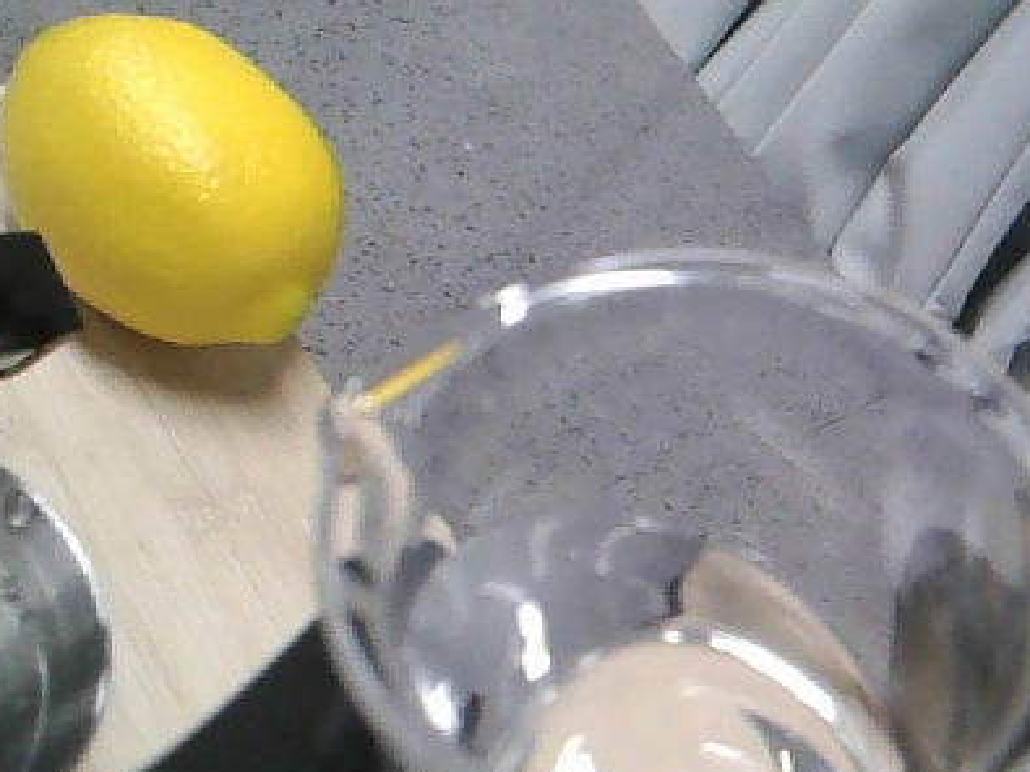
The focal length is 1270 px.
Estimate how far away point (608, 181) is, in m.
0.537
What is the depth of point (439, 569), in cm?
10.0
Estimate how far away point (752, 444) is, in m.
0.104
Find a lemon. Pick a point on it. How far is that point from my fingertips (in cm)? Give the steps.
Where the fingertips would meet: at (695, 629), depth: about 11.7 cm
Lemon: at (168, 178), depth: about 27.2 cm
Forward = object depth - fingertip depth = 27.2 - 11.7 = 15.5 cm
Right of the fingertips: about -11.1 cm
Down from the fingertips: about -5.4 cm
Distance = sqrt(forward^2 + right^2 + down^2) = sqrt(15.5^2 + (-11.1)^2 + (-5.4)^2) = 19.8 cm
